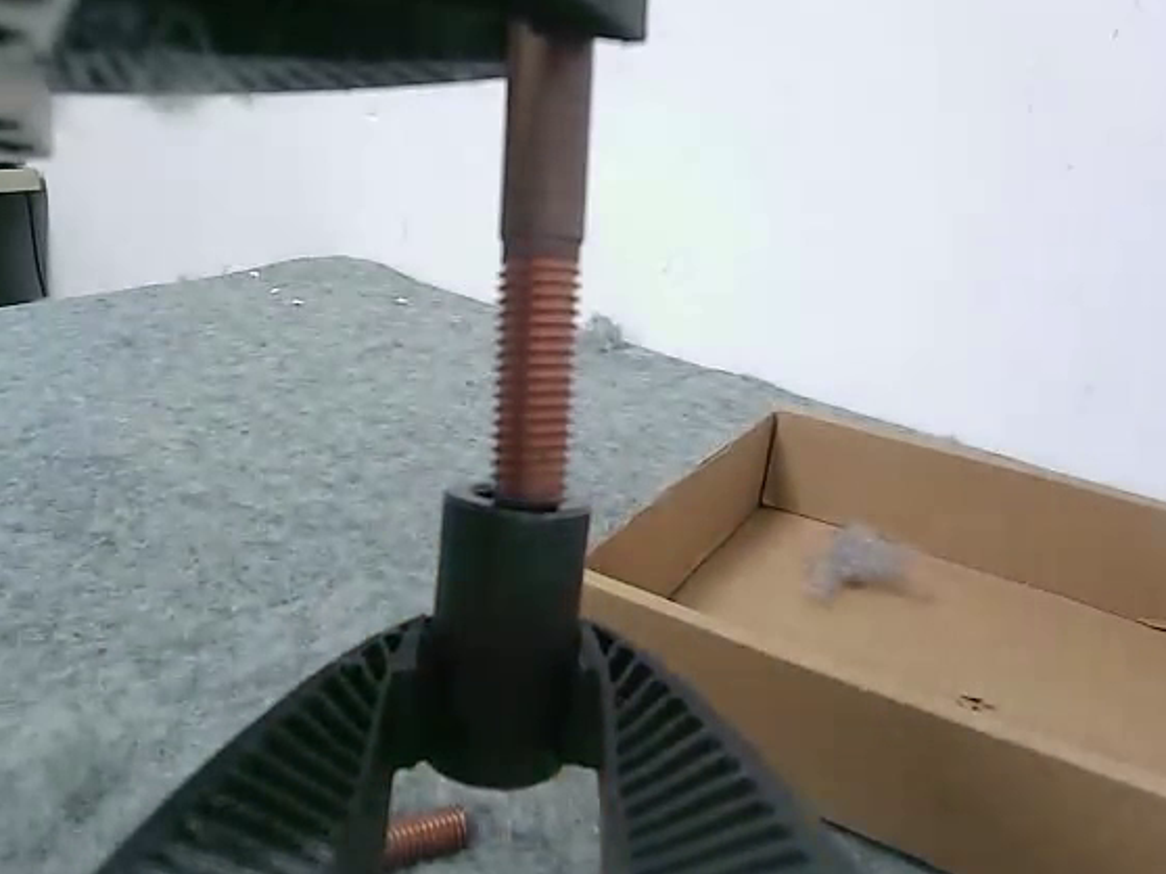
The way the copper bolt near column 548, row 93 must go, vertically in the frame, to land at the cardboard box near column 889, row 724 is down.
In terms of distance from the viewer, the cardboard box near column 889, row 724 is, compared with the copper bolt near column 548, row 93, farther.
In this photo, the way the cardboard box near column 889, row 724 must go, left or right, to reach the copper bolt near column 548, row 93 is left.
